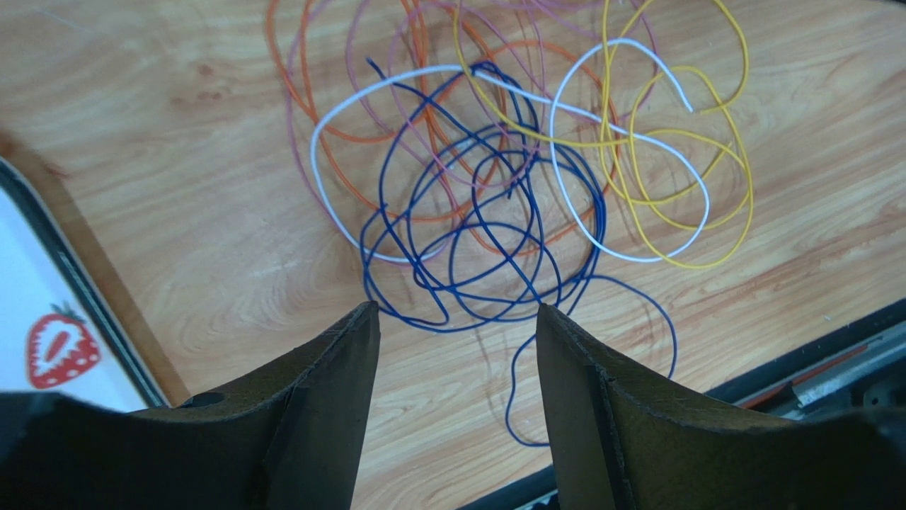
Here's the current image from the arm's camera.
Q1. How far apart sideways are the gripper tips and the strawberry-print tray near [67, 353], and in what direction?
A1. 183mm to the left

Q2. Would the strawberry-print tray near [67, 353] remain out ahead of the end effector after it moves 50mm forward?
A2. No

